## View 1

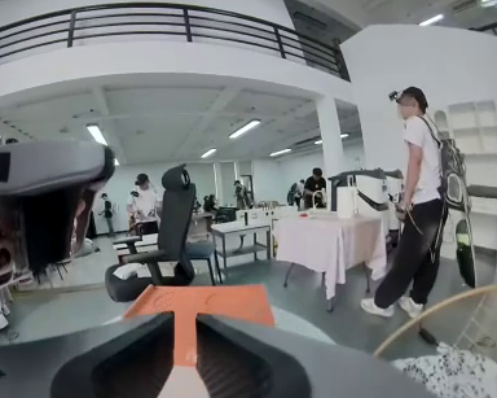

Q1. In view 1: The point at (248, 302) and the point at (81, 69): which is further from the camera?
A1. point at (81, 69)

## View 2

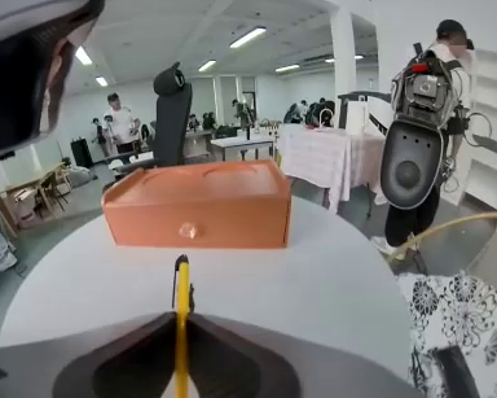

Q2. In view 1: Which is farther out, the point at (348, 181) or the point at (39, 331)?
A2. point at (348, 181)

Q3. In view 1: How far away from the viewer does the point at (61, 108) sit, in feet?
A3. 6.5

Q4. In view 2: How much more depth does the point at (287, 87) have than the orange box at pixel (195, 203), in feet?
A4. 19.8

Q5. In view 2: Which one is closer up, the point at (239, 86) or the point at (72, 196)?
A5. point at (72, 196)

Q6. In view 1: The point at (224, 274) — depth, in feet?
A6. 7.0

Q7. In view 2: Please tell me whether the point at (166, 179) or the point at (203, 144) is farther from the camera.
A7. point at (203, 144)

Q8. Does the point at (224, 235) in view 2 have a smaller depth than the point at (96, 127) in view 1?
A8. yep

